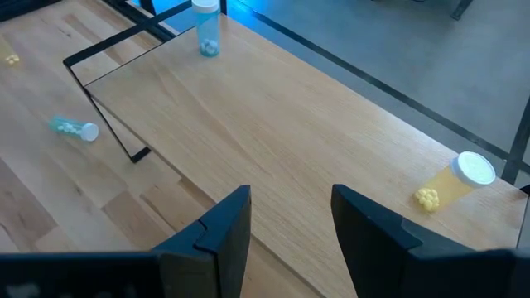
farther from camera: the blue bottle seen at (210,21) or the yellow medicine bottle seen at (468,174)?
The blue bottle

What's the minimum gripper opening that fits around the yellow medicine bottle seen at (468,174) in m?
0.025 m

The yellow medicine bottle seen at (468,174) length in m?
0.064 m

